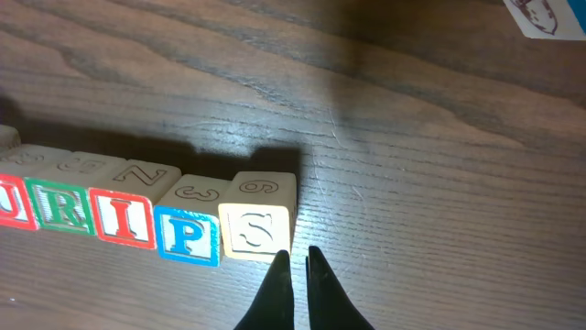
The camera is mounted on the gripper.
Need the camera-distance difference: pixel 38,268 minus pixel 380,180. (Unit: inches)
2.3
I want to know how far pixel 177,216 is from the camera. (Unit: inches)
5.1
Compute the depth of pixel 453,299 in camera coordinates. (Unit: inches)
6.7
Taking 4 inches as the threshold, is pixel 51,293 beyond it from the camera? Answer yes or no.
Yes.
